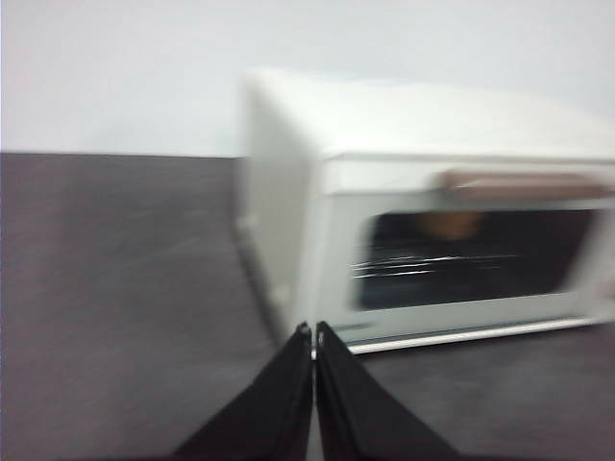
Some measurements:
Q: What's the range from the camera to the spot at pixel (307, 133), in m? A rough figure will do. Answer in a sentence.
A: The spot at pixel (307, 133) lies at roughly 0.27 m from the camera.
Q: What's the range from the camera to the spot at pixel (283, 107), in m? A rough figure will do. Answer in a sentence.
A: The spot at pixel (283, 107) lies at roughly 0.32 m from the camera.
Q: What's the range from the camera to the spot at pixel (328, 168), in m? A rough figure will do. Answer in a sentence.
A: The spot at pixel (328, 168) lies at roughly 0.26 m from the camera.
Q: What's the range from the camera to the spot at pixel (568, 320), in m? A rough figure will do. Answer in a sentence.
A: The spot at pixel (568, 320) lies at roughly 0.45 m from the camera.
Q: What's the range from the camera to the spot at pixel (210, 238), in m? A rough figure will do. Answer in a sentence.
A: The spot at pixel (210, 238) lies at roughly 0.53 m from the camera.
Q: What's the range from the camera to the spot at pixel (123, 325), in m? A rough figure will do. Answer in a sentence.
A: The spot at pixel (123, 325) lies at roughly 0.38 m from the camera.
